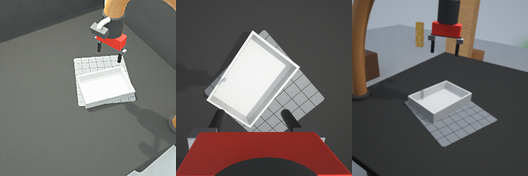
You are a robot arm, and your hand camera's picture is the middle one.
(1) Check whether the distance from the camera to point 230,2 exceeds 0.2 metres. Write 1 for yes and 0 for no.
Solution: 1
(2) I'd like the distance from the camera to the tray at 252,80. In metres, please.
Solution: Approximately 0.389 metres
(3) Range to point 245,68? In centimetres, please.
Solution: Approximately 37.6 centimetres
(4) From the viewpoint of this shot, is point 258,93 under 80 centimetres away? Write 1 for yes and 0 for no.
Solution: 1
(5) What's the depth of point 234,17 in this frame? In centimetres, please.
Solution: Approximately 34.0 centimetres
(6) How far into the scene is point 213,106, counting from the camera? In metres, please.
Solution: Approximately 0.401 metres
